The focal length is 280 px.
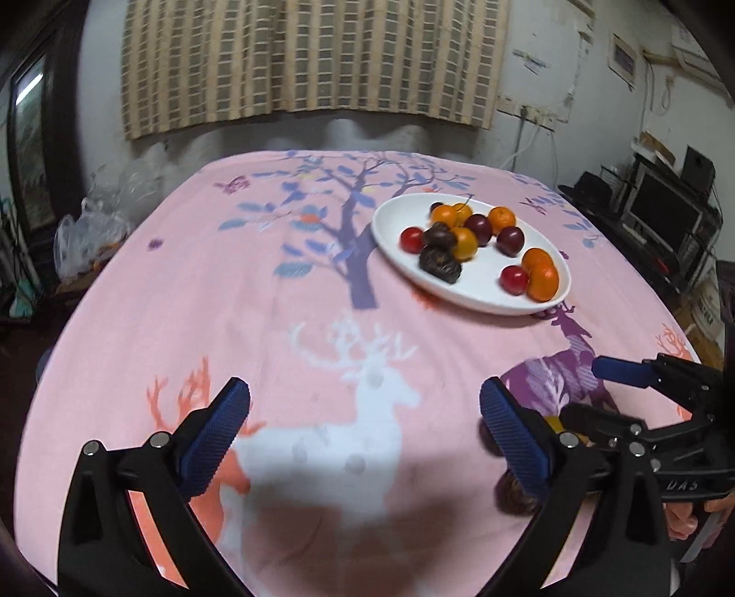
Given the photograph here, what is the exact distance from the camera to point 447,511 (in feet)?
0.440

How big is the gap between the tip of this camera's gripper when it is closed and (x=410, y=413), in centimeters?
7.8

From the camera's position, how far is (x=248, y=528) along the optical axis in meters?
0.115

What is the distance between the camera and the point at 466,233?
1.000ft

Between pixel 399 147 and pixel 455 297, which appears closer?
pixel 455 297

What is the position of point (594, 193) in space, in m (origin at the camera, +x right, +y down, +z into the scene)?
(1.021, -0.482, 0.875)

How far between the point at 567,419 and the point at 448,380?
101 millimetres

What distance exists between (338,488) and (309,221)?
31.7 cm

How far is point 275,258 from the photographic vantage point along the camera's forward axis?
29.8cm

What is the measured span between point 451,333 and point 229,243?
26.8 centimetres

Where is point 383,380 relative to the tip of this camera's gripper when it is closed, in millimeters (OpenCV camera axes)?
(15, 23, 74)

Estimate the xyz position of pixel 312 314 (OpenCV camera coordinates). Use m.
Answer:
(-0.046, 0.011, 0.246)

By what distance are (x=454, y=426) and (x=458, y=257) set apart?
0.196 meters

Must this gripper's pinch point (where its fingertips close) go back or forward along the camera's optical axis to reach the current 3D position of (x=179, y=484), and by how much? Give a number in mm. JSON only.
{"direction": "back", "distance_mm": 77}

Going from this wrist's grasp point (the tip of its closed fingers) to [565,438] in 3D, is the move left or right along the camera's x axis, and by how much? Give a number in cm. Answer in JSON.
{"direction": "right", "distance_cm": 6.2}

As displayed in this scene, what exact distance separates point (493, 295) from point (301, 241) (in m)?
0.228

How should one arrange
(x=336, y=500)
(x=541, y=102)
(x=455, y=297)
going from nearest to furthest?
(x=336, y=500) < (x=455, y=297) < (x=541, y=102)

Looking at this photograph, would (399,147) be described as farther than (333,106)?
Yes

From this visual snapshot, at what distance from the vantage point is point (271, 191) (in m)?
0.422

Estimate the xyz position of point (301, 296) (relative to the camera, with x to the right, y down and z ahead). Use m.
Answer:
(-0.059, -0.005, 0.261)

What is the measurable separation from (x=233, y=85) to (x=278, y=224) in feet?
2.334

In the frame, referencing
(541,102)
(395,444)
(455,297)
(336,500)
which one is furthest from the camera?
(541,102)

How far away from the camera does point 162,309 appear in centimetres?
22.4

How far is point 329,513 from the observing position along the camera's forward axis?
131 millimetres

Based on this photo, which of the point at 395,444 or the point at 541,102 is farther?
the point at 541,102

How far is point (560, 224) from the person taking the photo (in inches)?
18.15

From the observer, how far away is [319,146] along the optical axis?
3.109 feet
